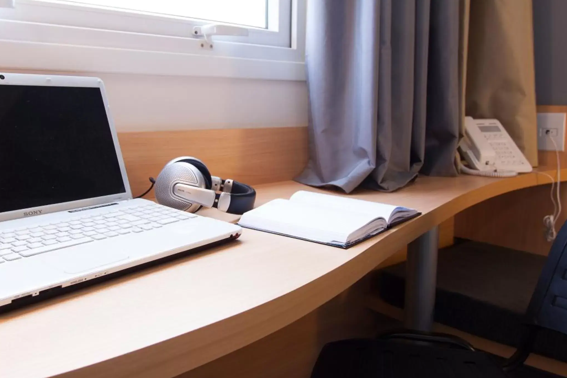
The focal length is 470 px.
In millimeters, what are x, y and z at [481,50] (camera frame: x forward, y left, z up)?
(1560, -645, 454)

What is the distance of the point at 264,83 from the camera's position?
1218 millimetres

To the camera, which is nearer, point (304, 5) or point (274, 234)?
point (274, 234)

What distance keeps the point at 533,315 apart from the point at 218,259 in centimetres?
71

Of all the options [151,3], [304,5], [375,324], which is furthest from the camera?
[375,324]

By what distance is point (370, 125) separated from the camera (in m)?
1.15

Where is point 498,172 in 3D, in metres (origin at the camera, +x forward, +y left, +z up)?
(1.39, -0.62, 0.05)

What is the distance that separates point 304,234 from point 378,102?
24.1 inches

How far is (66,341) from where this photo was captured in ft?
1.22

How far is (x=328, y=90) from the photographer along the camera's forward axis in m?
1.20

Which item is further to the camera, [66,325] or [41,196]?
[41,196]

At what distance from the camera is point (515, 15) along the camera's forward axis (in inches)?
58.9

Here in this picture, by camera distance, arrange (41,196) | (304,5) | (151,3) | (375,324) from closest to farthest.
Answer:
(41,196)
(151,3)
(304,5)
(375,324)

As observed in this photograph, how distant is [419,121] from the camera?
1320 millimetres

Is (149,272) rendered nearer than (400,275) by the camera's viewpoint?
Yes

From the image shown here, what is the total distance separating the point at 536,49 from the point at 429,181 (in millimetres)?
740

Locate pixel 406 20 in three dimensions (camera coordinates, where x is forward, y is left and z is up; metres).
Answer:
(1.23, -0.32, 0.44)

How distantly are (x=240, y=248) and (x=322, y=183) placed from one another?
59 centimetres

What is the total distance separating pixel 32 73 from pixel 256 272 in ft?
1.87

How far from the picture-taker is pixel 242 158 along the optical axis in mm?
1123

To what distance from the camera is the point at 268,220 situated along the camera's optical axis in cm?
74

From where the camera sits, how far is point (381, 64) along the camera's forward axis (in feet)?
3.87

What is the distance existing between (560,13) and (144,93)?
54.7 inches
